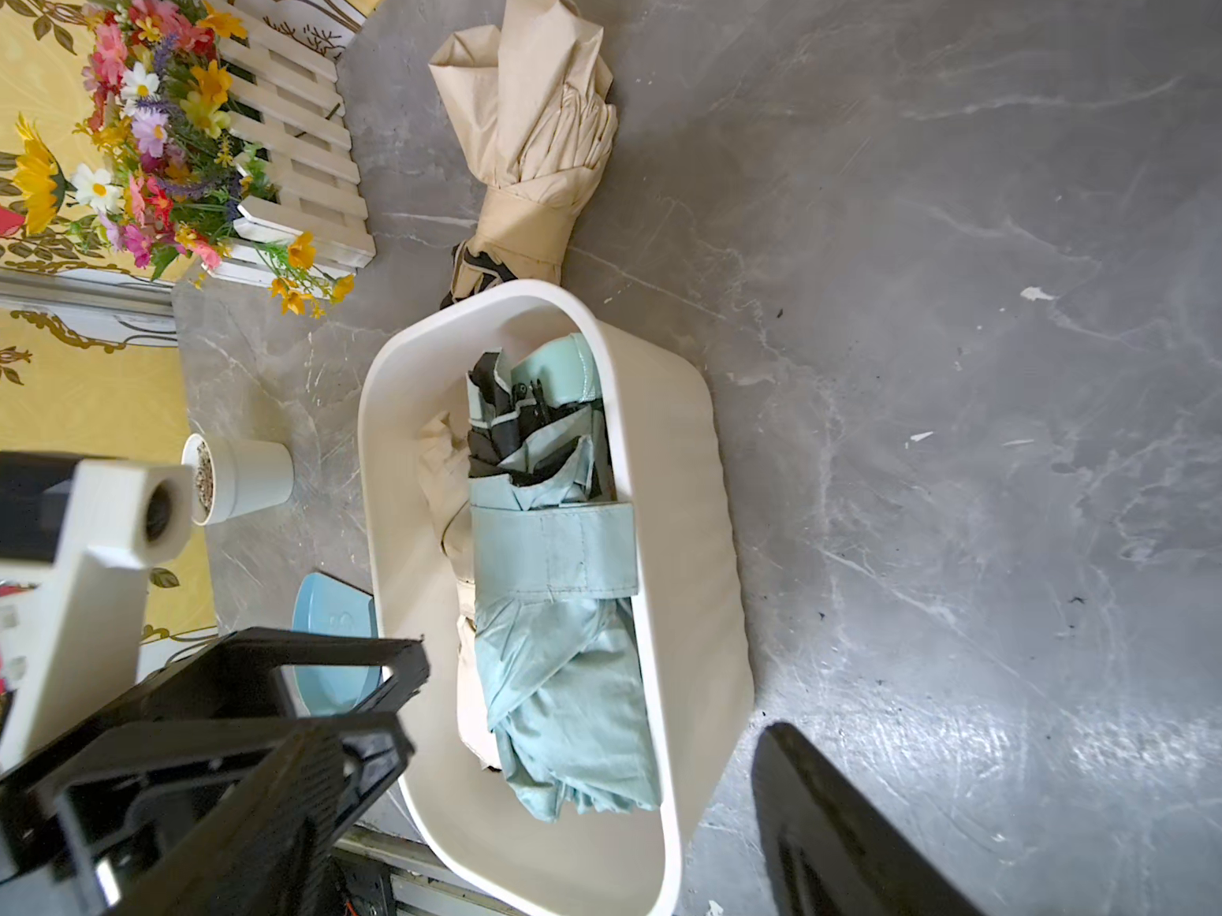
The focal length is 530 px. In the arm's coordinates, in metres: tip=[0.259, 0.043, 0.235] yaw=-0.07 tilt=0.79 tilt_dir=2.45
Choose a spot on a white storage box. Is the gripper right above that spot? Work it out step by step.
White storage box: at (601, 864)
Spot straight below the gripper: (827, 542)
Error right in the picture ≈ -0.070 m
Error up in the picture ≈ -0.134 m
Picture right, in the arm's axes = (cos(yaw), sin(yaw)) = (cos(-0.07), sin(-0.07)) = (0.998, -0.070)
Picture up, in the arm's axes = (-sin(yaw), cos(yaw)) = (0.070, 0.998)
Move = error right × picture right + error up × picture up = -0.070 × (0.998, -0.070) + (-0.134) × (0.070, 0.998) = (-0.079, -0.129) m
Goal = tip + move = (0.259, 0.043) + (-0.079, -0.129) = (0.180, -0.086) m
Distance to move = √((-0.079)² + (-0.129)²) = 0.151 m
Lined up (within 0.02 m)? 0.151 ≥ 0.02, so no
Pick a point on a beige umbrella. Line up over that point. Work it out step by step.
Beige umbrella: at (522, 82)
Spot straight below the gripper: (827, 542)
Error right in the picture ≈ -0.135 m
Error up in the picture ≈ 0.226 m
Picture right, in the arm's axes = (cos(yaw), sin(yaw)) = (cos(-0.07), sin(-0.07)) = (0.998, -0.070)
Picture up, in the arm's axes = (-sin(yaw), cos(yaw)) = (0.070, 0.998)
Move = error right × picture right + error up × picture up = -0.135 × (0.998, -0.070) + 0.226 × (0.070, 0.998) = (-0.119, 0.235) m
Goal = tip + move = (0.259, 0.043) + (-0.119, 0.235) = (0.140, 0.278) m
Distance to move = √((-0.119)² + 0.235²) = 0.263 m
Lined up to begin with (within 0.02 m)? 0.263 ≥ 0.02, so no
